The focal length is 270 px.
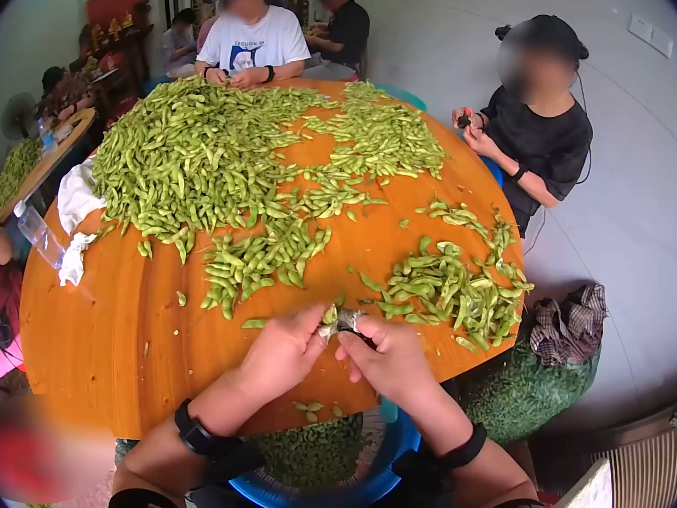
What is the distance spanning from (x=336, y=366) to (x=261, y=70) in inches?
39.48

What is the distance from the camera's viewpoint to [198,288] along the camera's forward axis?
375mm

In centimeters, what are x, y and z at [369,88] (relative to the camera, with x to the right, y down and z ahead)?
(11.2, -59.6, 85.2)

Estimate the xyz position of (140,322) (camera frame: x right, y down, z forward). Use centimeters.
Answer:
(-30.5, 10.5, 33.0)

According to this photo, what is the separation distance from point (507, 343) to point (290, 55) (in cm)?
122.1

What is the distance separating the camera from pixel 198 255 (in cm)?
41.3

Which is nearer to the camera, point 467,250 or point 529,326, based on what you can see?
point 467,250

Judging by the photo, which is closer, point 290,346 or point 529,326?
point 290,346

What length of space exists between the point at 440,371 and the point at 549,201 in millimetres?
707

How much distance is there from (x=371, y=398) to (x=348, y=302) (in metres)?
0.14

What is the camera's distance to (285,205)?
1.587 ft

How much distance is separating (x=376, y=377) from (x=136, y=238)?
0.48m

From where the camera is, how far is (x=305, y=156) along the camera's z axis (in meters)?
0.60

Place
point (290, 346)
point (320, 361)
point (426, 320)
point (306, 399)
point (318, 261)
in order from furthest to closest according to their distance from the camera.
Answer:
point (318, 261) > point (426, 320) > point (320, 361) > point (306, 399) > point (290, 346)

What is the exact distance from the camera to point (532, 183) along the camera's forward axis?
0.66 metres

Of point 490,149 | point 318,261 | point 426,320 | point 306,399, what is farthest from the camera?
point 490,149

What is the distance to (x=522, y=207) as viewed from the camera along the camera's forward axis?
0.76 m

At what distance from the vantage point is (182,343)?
12.75 inches

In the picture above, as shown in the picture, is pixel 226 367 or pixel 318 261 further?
pixel 318 261

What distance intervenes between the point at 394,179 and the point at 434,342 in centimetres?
34.2

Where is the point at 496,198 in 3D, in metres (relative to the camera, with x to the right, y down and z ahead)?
(0.382, -0.135, 0.573)

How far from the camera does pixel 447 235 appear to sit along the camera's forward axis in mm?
474

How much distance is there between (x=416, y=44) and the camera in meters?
1.99
